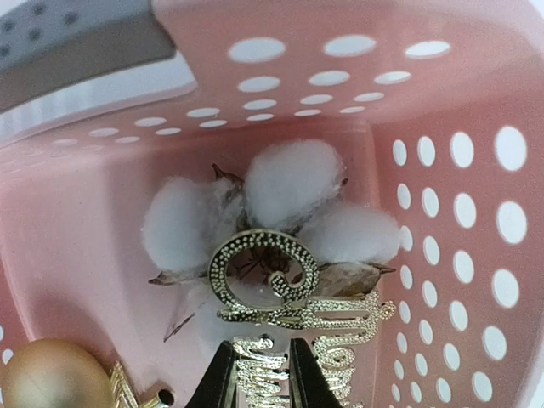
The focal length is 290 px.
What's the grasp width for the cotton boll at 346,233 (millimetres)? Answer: Probably around 17 millimetres.
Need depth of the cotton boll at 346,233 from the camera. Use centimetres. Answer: Estimated at 8.2 centimetres.
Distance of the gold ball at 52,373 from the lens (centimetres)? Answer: The gold ball at 52,373 sits about 8.6 centimetres away.
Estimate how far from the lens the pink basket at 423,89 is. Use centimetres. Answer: Roughly 6.1 centimetres from the viewpoint.
